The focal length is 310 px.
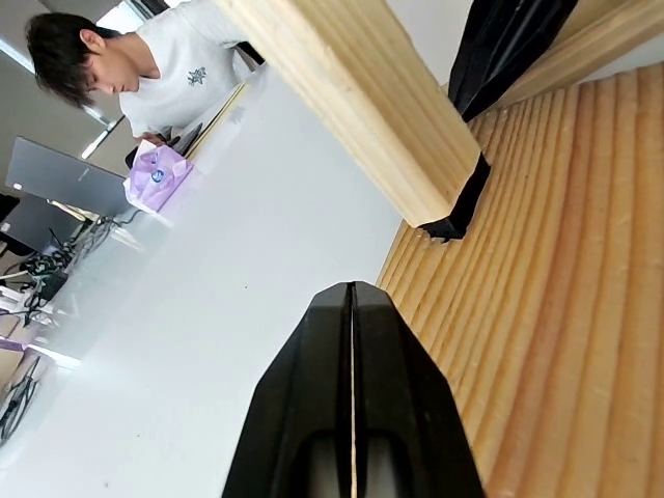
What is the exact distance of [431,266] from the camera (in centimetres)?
13.9

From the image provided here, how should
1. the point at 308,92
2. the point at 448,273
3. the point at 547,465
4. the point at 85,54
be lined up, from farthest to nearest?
1. the point at 85,54
2. the point at 448,273
3. the point at 308,92
4. the point at 547,465

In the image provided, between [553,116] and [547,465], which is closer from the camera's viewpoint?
[547,465]

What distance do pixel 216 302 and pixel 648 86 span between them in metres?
0.255

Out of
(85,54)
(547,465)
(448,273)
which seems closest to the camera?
(547,465)

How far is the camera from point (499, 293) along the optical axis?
0.114 metres

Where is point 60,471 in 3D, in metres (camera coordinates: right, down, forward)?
(-0.217, 0.155, 0.238)

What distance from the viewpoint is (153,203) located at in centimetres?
55.7

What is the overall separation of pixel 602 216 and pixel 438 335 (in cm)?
6.8

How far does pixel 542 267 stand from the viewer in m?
0.110

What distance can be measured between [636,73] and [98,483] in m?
0.356

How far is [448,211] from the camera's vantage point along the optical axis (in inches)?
4.75

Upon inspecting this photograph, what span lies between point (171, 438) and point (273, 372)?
15.7 centimetres

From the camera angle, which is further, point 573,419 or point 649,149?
point 649,149

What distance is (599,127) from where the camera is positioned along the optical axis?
0.124 meters

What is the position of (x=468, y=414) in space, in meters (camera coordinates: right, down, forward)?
(0.040, 0.046, 0.099)

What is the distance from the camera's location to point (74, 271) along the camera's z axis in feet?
2.418

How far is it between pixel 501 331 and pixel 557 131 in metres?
0.092

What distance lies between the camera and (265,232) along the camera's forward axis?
239 mm

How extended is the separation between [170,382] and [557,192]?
0.239 m

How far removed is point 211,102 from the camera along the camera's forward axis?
944 mm

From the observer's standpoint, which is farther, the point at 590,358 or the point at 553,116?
the point at 553,116

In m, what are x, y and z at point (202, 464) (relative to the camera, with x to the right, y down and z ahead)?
(-0.067, 0.094, 0.152)
